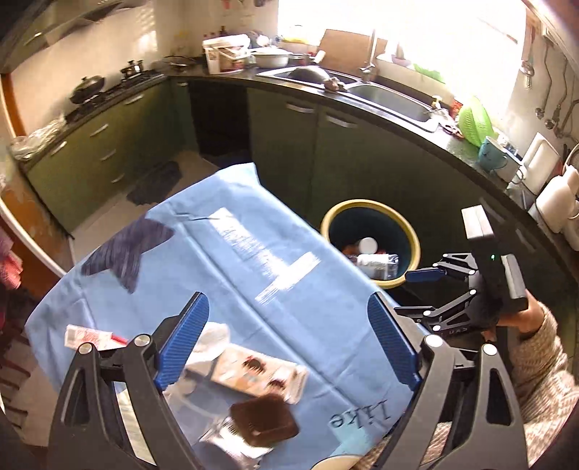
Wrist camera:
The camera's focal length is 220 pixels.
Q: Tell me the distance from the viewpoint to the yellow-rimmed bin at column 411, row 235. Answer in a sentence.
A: The camera is separated from the yellow-rimmed bin at column 411, row 235 by 18.3 in.
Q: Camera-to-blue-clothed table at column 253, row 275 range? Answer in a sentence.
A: From the viewpoint of this photo, the blue-clothed table at column 253, row 275 is 13.5 in away.
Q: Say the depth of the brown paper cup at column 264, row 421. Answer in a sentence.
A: The range from the camera to the brown paper cup at column 264, row 421 is 7.8 in.
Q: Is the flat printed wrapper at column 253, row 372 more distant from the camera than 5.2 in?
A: Yes
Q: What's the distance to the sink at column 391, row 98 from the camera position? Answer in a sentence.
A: Along the camera's viewing axis, the sink at column 391, row 98 is 32.4 in out.
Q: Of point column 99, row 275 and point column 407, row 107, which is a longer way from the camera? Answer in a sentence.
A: Given point column 99, row 275 and point column 407, row 107, the farther one from the lens is point column 407, row 107.
